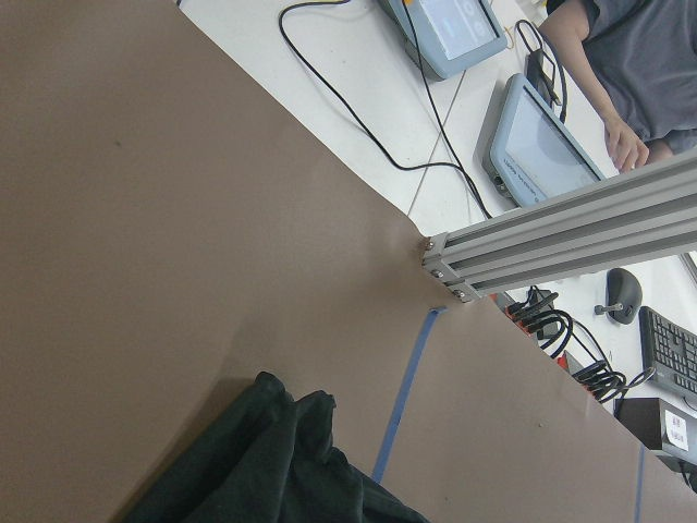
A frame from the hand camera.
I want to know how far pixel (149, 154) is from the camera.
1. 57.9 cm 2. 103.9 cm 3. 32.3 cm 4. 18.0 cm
3
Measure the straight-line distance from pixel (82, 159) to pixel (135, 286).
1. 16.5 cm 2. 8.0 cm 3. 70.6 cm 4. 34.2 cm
2
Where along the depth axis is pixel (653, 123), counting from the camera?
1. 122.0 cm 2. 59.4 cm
1
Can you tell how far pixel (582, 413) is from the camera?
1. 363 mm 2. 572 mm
2
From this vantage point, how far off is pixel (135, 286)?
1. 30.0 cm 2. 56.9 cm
1
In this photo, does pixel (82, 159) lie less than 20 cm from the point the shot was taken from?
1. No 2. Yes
1
